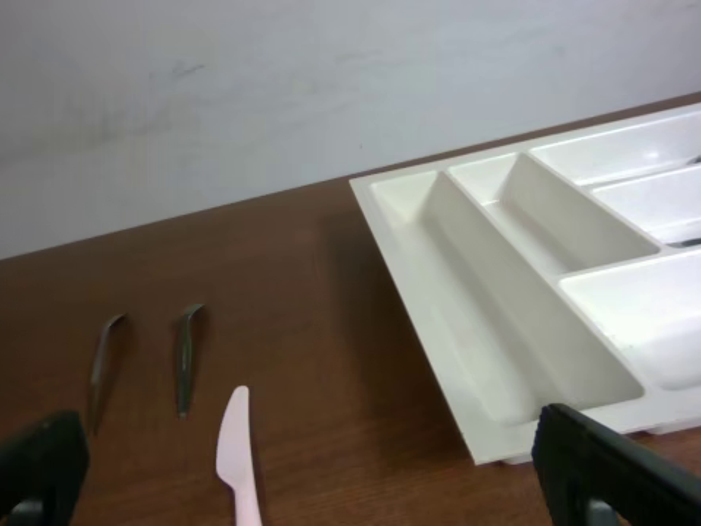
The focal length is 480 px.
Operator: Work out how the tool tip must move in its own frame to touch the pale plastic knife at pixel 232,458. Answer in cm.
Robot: left 4.9, down 16.2 and forward 13.7
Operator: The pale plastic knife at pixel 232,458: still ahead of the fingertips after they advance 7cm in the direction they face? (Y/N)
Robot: Y.
